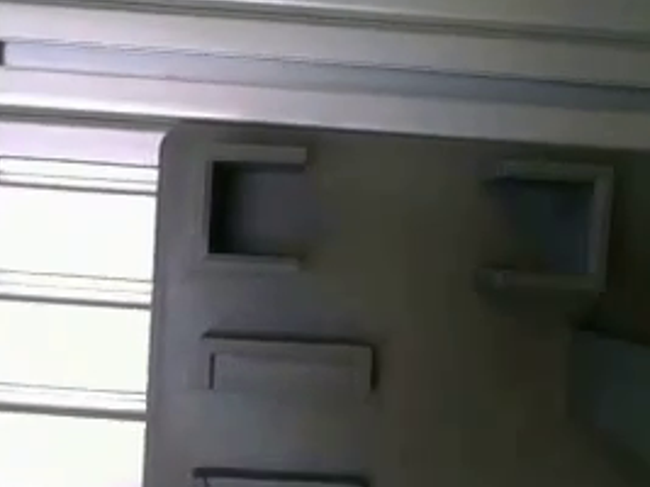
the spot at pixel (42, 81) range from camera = 33 cm
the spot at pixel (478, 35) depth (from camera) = 34 cm
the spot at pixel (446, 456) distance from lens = 34 cm
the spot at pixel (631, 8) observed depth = 34 cm
